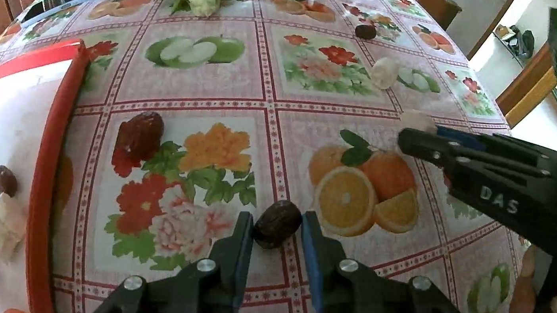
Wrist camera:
> Using the usual image convention with the origin at the top-left corner, which has a greater row index: the reddish date at (139, 135) or the dark brown date at (277, 224)?
The dark brown date
> Suppose a caption reads 'the dark brown date at (277, 224) appears on the right side of the reddish date at (139, 135)'. Is the caption in error?
No
> Which of the reddish date at (139, 135) or the dark brown date at (277, 224) would a wiper moving upward from the image's bottom border reach sooner?
The dark brown date
> To set a cup down right next to the reddish date at (139, 135), which side of the image should it go on, left or right?
Left
